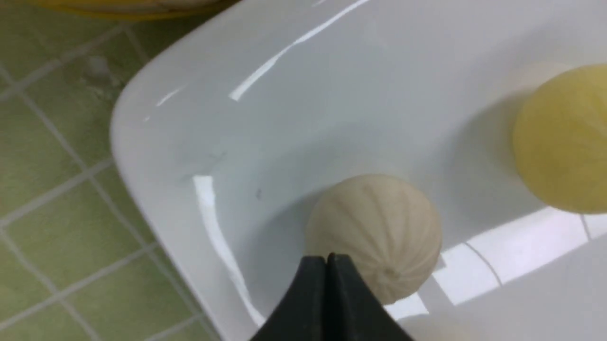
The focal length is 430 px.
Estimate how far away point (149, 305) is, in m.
0.202
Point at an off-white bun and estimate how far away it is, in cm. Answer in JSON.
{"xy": [373, 223], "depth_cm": 15.1}
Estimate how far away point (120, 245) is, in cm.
19.3
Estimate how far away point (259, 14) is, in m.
0.150
